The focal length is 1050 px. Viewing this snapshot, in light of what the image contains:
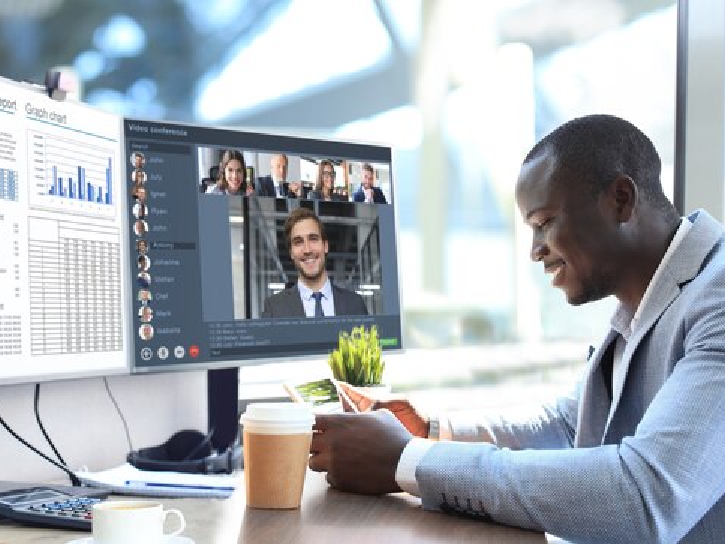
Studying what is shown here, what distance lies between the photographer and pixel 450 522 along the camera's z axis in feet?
3.60

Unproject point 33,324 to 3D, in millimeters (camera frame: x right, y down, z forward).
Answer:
(-416, 66, 1322)

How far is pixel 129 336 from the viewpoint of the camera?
153 cm

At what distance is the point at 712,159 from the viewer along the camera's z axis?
8.77 feet

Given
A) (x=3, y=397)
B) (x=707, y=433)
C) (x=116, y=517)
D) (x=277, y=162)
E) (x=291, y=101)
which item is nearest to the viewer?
(x=116, y=517)

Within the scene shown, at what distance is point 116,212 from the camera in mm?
1521

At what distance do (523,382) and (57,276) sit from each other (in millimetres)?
1663

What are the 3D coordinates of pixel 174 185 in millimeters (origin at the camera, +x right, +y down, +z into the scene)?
(-288, -133, 1608)

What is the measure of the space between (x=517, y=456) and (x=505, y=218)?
1722 millimetres

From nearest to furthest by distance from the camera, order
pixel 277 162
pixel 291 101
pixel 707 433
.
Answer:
pixel 707 433
pixel 277 162
pixel 291 101

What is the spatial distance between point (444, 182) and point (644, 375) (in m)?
1.49

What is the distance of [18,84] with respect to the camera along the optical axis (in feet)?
4.36

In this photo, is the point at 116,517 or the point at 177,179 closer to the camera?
the point at 116,517

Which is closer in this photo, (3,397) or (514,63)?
(3,397)

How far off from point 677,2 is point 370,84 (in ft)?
2.71

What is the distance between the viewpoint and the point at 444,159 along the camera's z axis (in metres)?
2.76

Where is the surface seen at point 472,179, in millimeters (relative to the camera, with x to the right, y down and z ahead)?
(292, -247, 2797)

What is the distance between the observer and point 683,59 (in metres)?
2.72

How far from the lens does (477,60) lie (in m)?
2.82

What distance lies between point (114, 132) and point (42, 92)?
17cm

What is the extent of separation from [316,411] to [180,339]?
0.93 ft

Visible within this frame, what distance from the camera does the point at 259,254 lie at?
1.70 metres

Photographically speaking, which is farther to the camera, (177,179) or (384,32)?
(384,32)
